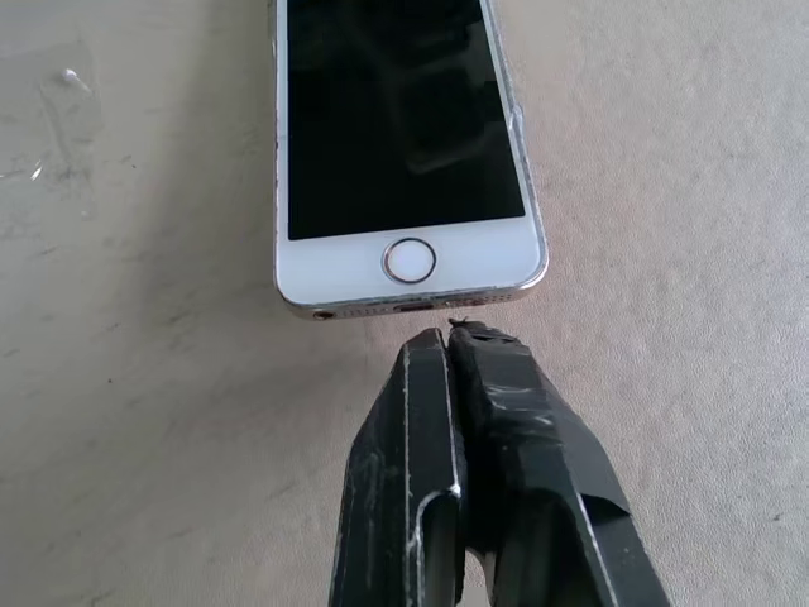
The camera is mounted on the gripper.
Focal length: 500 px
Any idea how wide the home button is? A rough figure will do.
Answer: 1 cm
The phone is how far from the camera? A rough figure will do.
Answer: 11 cm
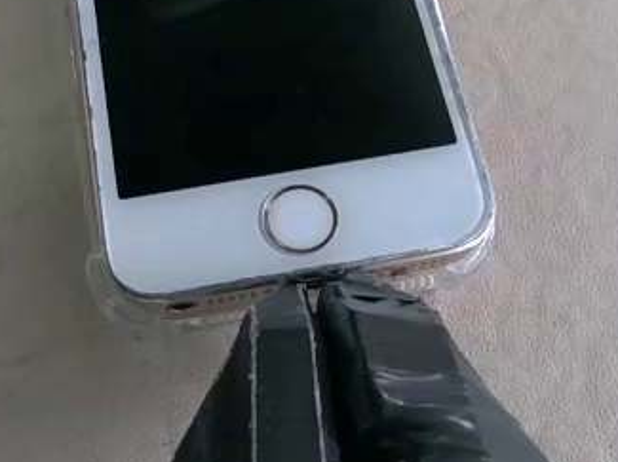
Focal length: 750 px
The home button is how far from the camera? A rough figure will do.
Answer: 11 cm
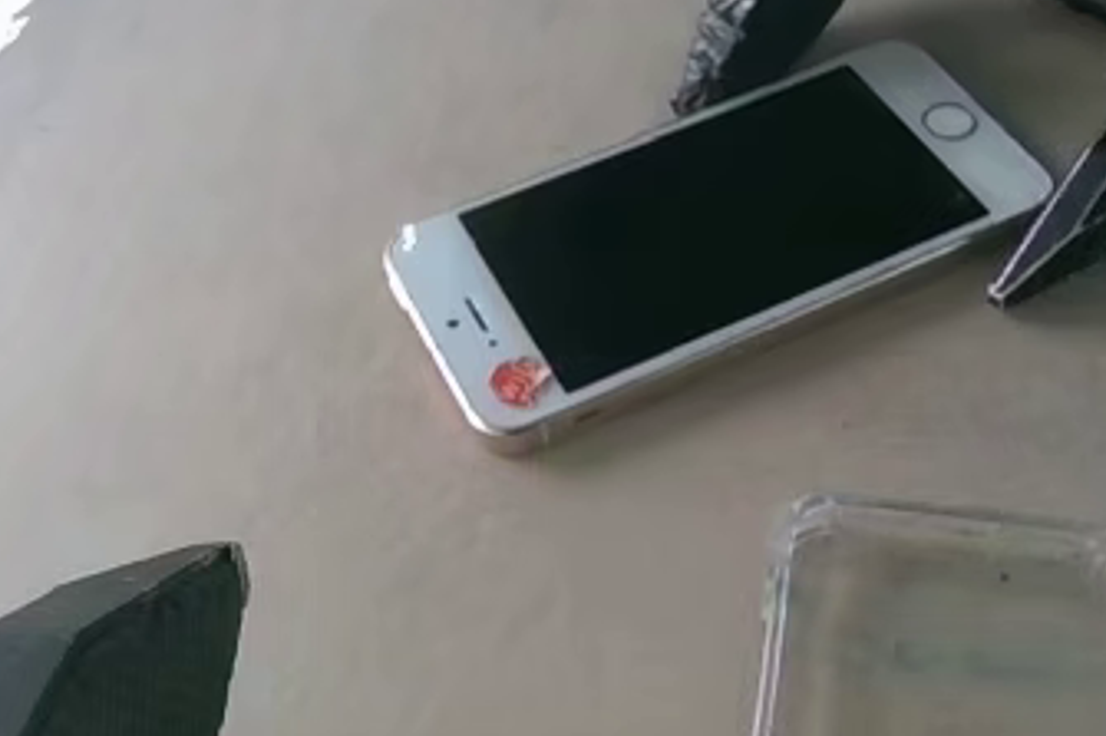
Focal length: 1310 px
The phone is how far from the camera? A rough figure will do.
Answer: 24 cm
